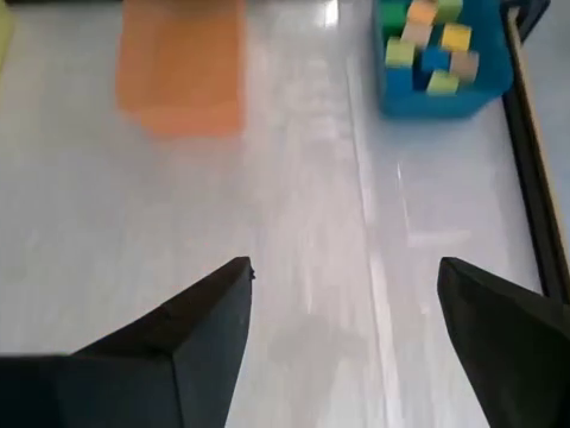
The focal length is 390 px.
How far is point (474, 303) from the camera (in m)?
0.086
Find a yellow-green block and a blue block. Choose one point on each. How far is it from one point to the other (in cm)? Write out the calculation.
Yellow-green block: at (401, 49), depth ≈ 42.8 cm
Blue block: at (436, 58), depth ≈ 42.5 cm
Offset in the image plane ≈ 3.9 cm
Depth offset = 42.8 - 42.5 = 0.3 cm
Distance = √(offset in the image plane² + depth offset²) = √(3.9² + 0.3²) = 3.9 cm
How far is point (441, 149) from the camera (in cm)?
43.0
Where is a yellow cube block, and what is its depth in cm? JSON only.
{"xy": [456, 33], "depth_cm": 43.4}
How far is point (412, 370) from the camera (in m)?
0.365
